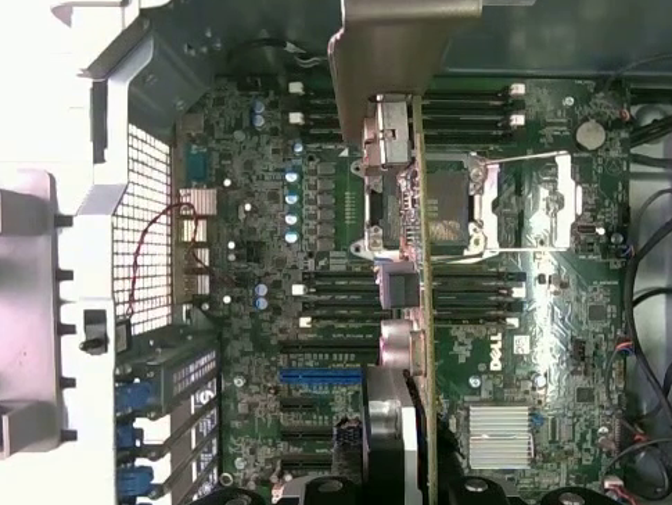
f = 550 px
**Question:** Guess how far pixel (308, 403) is from the lens. Use m. Number only.
**Answer:** 0.378

**Question:** Tell me the distance between the camera and pixel (480, 368). Use m. Number only.
**Answer:** 0.373

**Question:** what is distance of pixel (604, 229) to the camera
Use m. Number only.
**Answer:** 0.359

**Question:** Depth-wise, which is further back, pixel (502, 61) or pixel (151, 414)?
**Answer:** pixel (502, 61)

**Question:** closest to cam between pixel (295, 318) and pixel (75, 27)?
**Answer:** pixel (75, 27)

**Question:** If you measured straight from pixel (75, 27) to pixel (151, 414) with a ruler, what would you get, in m? Number only.
**Answer:** 0.182

